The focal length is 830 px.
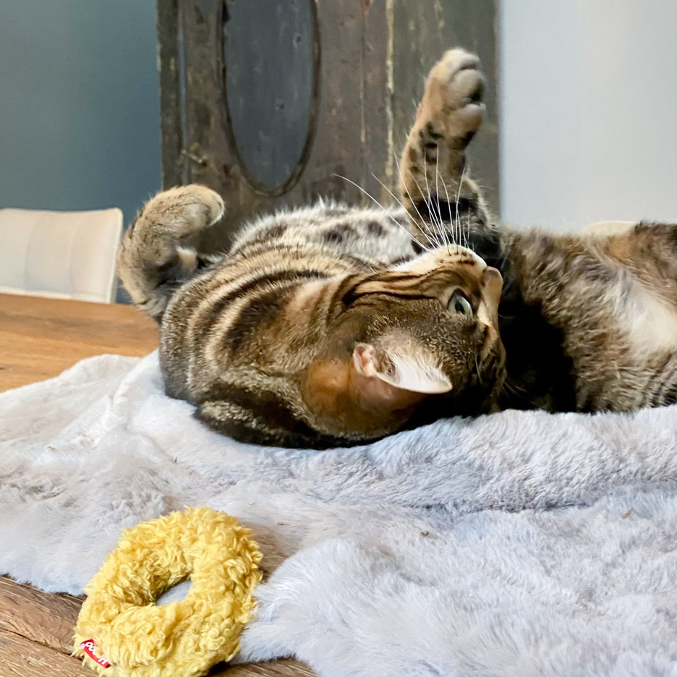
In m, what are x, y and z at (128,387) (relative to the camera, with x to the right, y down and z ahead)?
(-0.26, 0.06, 1.04)

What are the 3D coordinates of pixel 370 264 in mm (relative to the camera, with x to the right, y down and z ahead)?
(39, -91, 1020)

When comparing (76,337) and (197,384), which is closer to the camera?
(197,384)

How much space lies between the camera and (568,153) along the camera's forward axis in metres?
2.86

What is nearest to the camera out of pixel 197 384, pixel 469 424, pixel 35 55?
pixel 469 424

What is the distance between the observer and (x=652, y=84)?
2762 millimetres

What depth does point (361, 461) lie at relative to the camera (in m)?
0.71

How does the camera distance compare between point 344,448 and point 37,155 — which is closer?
point 344,448

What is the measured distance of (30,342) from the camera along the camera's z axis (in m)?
1.64

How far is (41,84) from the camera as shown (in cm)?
343

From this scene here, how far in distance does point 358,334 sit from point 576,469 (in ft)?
0.72

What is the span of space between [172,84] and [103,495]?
2.74 m

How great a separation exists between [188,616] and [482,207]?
80 cm

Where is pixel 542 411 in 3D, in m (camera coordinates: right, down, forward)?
(0.20, 0.07, 0.79)

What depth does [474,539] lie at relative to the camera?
1.98 ft

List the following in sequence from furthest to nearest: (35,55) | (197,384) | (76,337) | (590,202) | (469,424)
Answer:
(35,55), (590,202), (76,337), (197,384), (469,424)

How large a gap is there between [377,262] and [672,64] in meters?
2.14

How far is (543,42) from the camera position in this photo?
9.29 ft

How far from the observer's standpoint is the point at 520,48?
2887 mm

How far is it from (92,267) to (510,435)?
1.73 meters

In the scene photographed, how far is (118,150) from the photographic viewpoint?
3.75 metres

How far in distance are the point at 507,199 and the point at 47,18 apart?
2000mm

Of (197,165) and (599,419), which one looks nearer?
(599,419)
